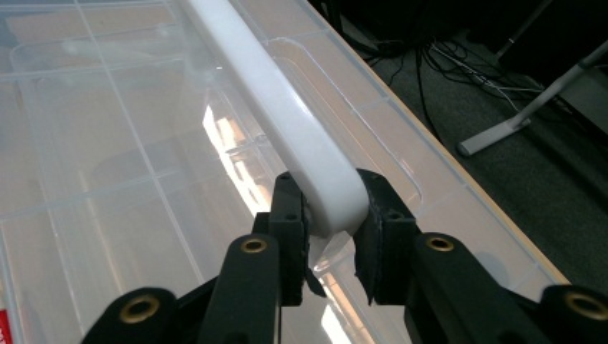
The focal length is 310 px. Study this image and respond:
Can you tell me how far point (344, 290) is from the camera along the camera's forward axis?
29.4cm

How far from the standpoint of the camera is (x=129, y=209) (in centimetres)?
29.1

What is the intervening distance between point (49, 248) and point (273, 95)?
27.5 cm

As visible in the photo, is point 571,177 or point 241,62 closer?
point 241,62

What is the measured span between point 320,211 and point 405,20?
62.25 inches

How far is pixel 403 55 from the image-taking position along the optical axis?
1.628 metres

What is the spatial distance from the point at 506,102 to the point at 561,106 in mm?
294

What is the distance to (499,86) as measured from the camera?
1.643 metres

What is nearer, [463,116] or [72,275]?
[72,275]

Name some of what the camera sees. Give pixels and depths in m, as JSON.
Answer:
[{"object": "white handle", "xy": [287, 122], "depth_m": 0.096}]

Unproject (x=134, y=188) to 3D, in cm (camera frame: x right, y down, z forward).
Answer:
(-16.4, 1.6, 30.1)

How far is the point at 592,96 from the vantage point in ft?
3.960

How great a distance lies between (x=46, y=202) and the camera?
28.0 cm

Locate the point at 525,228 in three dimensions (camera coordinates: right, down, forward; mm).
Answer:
(871, 221, 1213)

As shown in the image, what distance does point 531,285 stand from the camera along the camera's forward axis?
337mm

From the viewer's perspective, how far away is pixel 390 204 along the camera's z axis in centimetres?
8.3

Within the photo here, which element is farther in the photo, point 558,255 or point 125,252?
point 558,255

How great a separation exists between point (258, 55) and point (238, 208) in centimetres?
21.6
